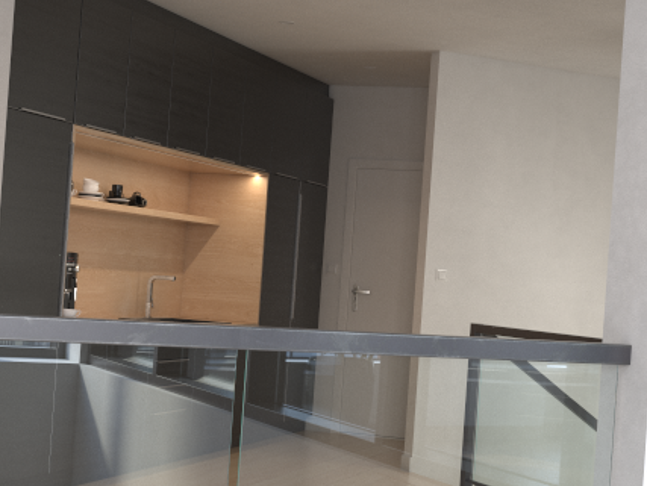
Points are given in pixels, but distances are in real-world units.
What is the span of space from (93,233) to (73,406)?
568cm

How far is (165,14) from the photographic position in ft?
25.9

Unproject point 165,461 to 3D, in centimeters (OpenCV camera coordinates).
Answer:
(-33, 46, 281)

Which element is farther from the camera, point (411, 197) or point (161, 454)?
point (411, 197)

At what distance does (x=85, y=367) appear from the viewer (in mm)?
2740

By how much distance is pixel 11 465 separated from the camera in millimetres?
2678

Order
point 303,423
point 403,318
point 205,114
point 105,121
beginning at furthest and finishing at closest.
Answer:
point 403,318, point 205,114, point 105,121, point 303,423

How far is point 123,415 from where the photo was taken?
2.77m

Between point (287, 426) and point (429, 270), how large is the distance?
569 cm

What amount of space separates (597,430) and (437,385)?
1.56 ft

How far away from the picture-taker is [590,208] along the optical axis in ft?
29.8

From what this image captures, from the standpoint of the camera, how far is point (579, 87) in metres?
9.04

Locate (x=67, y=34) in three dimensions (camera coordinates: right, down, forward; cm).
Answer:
(-128, -105, 681)

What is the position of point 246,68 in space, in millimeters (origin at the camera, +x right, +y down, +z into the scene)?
(-506, -1145, 8896)

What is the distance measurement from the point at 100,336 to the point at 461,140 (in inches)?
242

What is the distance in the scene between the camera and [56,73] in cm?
674

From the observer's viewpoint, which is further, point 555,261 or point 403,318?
point 403,318

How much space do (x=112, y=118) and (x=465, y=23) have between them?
2.05m

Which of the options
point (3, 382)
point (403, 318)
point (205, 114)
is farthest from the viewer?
point (403, 318)

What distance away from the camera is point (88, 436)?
9.00ft

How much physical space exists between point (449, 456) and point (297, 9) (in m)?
4.88

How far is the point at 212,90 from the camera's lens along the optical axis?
8.43m

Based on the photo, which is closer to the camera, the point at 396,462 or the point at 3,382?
the point at 3,382
